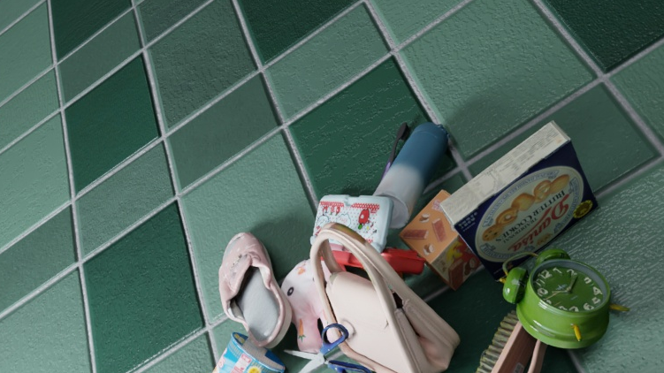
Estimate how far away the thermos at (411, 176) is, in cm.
122.9
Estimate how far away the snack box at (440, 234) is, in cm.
116.3
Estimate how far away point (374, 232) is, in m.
1.114
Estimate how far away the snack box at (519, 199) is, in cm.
107.8
